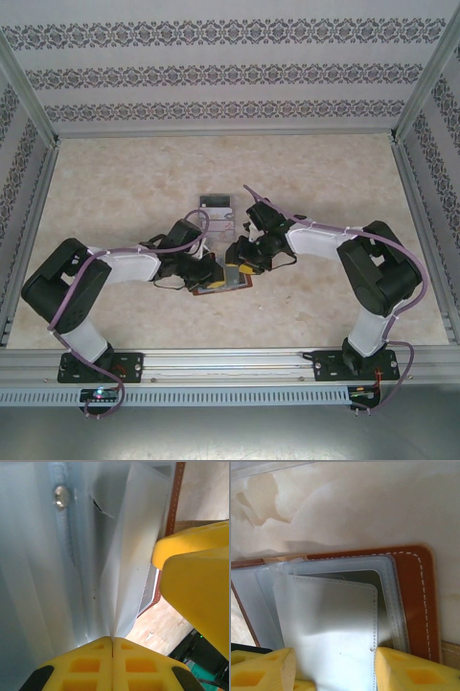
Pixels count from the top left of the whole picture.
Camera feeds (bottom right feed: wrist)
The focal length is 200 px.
- What's the fingertip-to-target distance if the target is the card holder near (413, 596)? [centimetres]
- 5 cm
